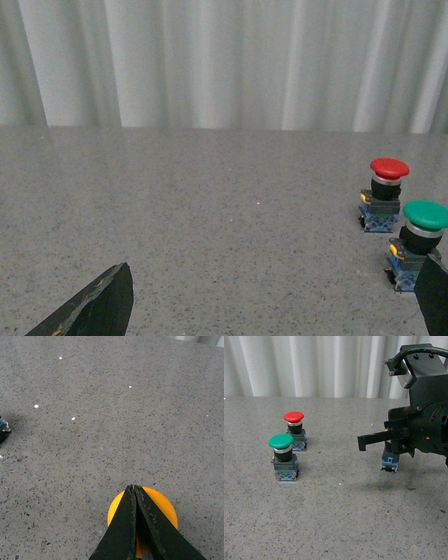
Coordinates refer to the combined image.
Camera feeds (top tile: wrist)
Projected onto the approach axis, the distance from the fingertips to the green-capped button seen at (x=429, y=215) comes to 0.152 metres.
Relative to the jaws, the side-to-side position of the green-capped button seen at (x=429, y=215) is 0.143 metres right.
